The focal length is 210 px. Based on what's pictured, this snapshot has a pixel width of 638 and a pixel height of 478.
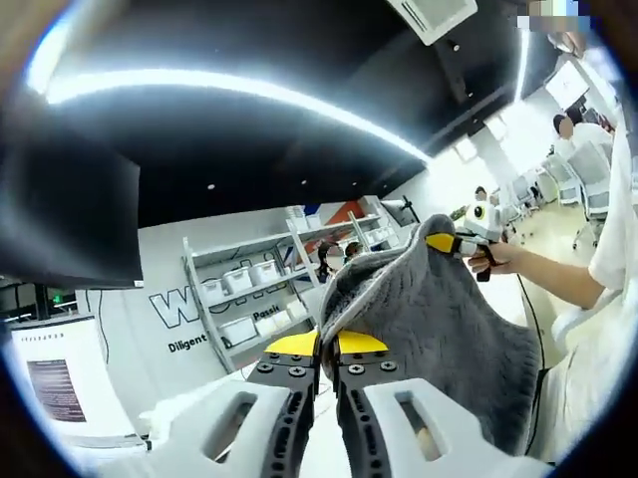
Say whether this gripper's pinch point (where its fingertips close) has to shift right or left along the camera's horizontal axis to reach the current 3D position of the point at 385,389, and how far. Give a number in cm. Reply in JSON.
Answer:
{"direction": "right", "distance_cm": 2.2}

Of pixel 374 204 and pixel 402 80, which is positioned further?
pixel 374 204

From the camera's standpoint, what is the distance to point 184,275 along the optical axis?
90.43 inches

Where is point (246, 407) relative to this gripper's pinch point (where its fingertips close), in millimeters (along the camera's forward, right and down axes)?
(-79, -21, 1)

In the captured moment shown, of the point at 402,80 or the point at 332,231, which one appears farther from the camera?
the point at 332,231

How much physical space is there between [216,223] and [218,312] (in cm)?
132.2

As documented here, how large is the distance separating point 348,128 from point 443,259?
2894 mm

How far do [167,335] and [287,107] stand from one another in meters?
2.973

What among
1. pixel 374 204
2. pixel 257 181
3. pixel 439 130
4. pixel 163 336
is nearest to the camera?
pixel 163 336

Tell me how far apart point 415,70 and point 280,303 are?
12.626ft

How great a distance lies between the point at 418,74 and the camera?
1.953 metres

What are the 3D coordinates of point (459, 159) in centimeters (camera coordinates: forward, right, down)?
(440.9, 358.0, -206.6)

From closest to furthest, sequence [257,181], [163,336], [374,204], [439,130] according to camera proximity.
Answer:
[163,336], [257,181], [439,130], [374,204]

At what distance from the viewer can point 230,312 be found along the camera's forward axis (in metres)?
2.503

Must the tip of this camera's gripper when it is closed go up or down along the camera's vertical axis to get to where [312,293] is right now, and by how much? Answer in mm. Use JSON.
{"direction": "down", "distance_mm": 482}

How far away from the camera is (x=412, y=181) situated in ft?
17.690

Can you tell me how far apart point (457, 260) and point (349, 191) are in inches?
176.17

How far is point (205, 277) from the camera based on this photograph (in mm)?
2413

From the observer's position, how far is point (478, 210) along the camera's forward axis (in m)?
0.311

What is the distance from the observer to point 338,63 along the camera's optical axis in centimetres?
158.8

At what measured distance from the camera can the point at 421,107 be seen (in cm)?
269.4

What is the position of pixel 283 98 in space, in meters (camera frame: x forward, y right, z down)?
(1.539, -0.346, -1.240)

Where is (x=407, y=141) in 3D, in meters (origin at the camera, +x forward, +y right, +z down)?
(3.546, 1.636, -1.872)

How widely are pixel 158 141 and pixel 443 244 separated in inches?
90.39

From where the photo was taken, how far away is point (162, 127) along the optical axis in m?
1.315

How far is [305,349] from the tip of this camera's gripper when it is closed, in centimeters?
4.0
